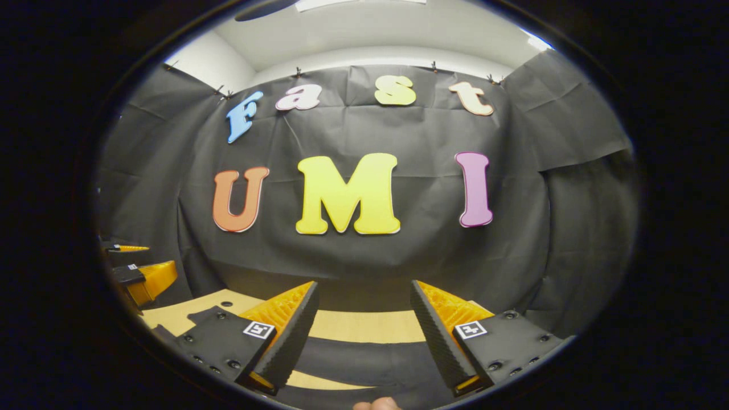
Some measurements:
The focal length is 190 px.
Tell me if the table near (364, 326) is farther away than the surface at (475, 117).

No.

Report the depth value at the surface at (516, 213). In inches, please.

24.0 in.

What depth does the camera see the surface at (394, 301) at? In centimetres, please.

60.5 cm.

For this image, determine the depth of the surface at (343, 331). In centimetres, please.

45.9 cm.

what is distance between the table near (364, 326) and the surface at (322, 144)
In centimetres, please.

76.3 cm.

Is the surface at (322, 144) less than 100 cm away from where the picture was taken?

Yes.

